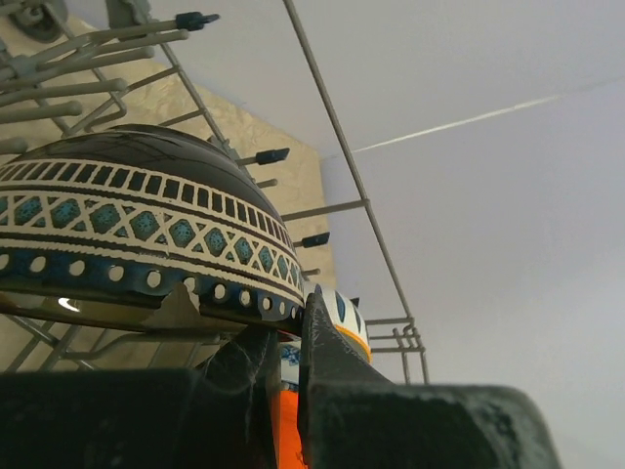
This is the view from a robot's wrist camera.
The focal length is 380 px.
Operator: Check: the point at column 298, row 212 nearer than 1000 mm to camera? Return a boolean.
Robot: true
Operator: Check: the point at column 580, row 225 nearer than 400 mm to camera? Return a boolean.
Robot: false
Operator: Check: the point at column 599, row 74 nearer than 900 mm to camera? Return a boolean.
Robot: true
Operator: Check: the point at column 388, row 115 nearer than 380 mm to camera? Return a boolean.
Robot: false
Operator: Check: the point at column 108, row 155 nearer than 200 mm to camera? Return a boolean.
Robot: true
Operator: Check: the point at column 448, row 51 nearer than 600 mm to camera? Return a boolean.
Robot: true
